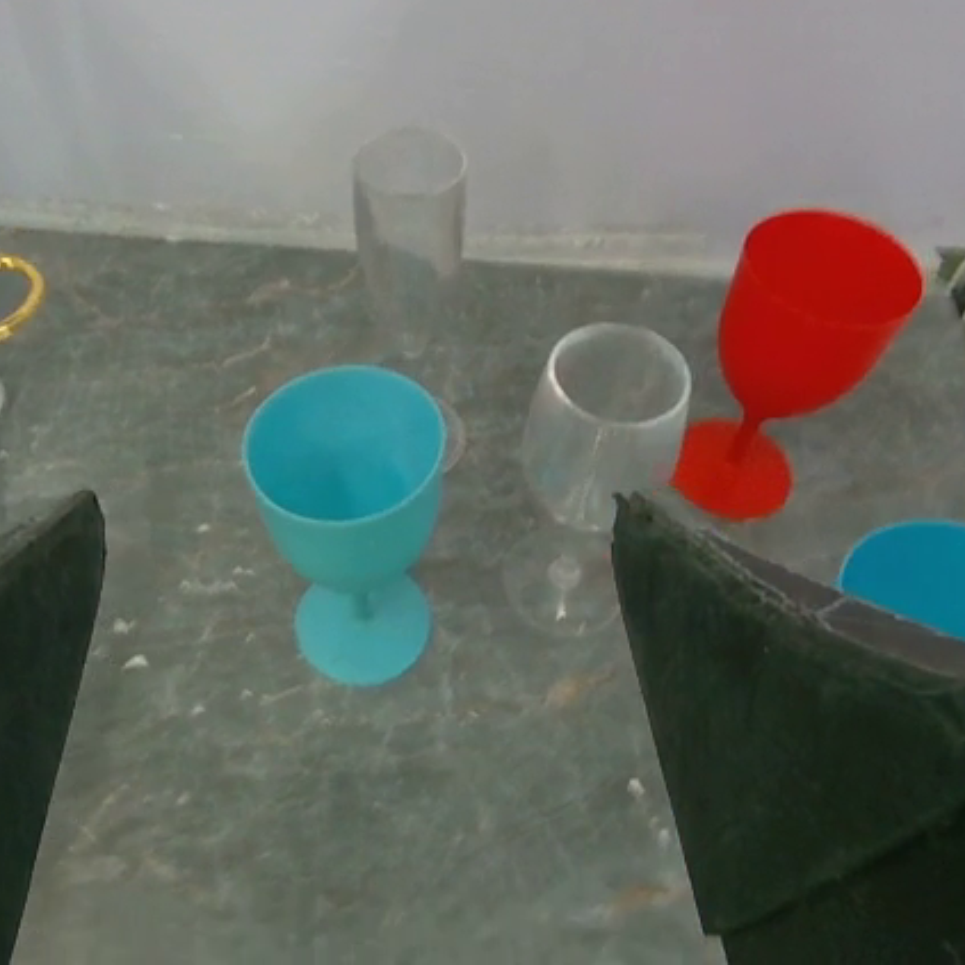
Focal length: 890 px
How broad is the blue cup located at (347,441)?
Around 7.2 centimeters.
I want to know how far the blue cup located at (347,441) is from the camera.
Around 42.0 centimeters.
